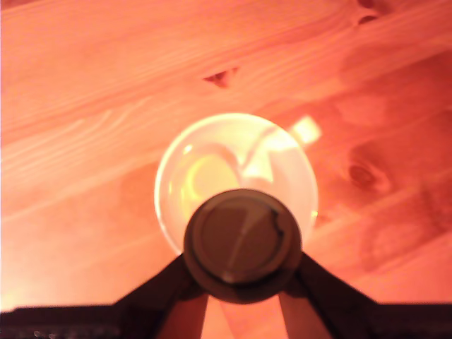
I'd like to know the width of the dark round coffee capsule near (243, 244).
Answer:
The dark round coffee capsule near (243, 244) measures 3.5 cm across.
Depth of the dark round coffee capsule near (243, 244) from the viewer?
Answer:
Measured from the camera, the dark round coffee capsule near (243, 244) is 9.6 cm away.
